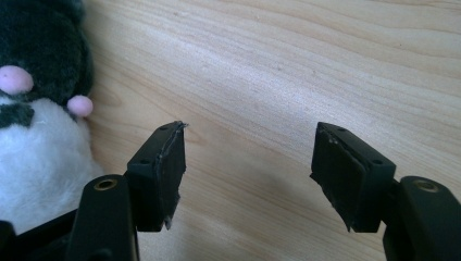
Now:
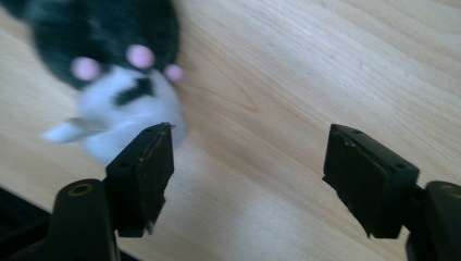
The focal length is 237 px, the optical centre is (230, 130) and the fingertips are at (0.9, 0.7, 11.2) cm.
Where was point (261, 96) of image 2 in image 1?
[203, 124]
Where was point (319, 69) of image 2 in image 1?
[266, 83]
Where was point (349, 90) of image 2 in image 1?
[309, 103]
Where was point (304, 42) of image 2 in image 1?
[244, 58]
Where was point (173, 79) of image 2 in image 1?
[78, 113]
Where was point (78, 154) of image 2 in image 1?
out of view
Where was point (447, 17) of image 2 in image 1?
[393, 14]
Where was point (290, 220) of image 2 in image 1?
out of view
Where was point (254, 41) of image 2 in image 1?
[188, 65]
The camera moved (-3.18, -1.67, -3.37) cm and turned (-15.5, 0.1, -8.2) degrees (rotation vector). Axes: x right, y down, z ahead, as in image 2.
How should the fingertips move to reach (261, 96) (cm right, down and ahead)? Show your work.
In image 1: (203, 124)
Lens distortion: small
Corrected for the turn = (203, 124) rotated by (15.5, -0.1, 8.2) degrees = (207, 54)
Parallax in x = 207 - 261 = -54 px
Pixels from centre = 207 - 230 = -23 px
Depth = (focal length * move right - pixels from centre * move ahead) / parallax = (237 * (-3.18) - (-23) * (-3.37)) / (-54) = (-753.66 - 77.51) / (-54) = -831.17 / (-54) = 15.4 cm
Right of the camera = (x - centre x) * depth / focal length = (261 - 230) * 15.4 / 237 = 2.0 cm
Down from the camera = (y - centre y) * depth / focal length = (96 - 130) * 15.4 / 237 = -2.2 cm
Offset = (right, down, depth) - fingertips = (2.0, -2.2, 15.4) - (0.9, 0.7, 11.2) = (1.1, -2.9, 4.2) cm
Between the fingers? no
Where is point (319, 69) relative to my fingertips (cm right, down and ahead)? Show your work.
In image 1: (266, 83)
Lens distortion: small
Corrected for the turn = (266, 83) rotated by (15.5, -0.1, 8.2) degrees = (281, 17)
Parallax in y = 17 - 69 = -52 px
Pixels from centre = 17 - 130 = -113 px
Depth = (focal length * move down - pixels from centre * move ahead) / parallax = (237 * (-1.67) - (-113) * (-3.37)) / (-52) = (-395.79 - 380.81) / (-52) = -776.6 / (-52) = 14.9 cm
Right of the camera = (x - centre x) * depth / focal length = (319 - 230) * 14.9 / 237 = 5.6 cm
Down from the camera = (y - centre y) * depth / focal length = (69 - 130) * 14.9 / 237 = -3.8 cm
Offset = (right, down, depth) - fingertips = (5.6, -3.8, 14.9) - (0.9, 0.7, 11.2) = (4.7, -4.5, 3.7) cm
Between the fingers? no
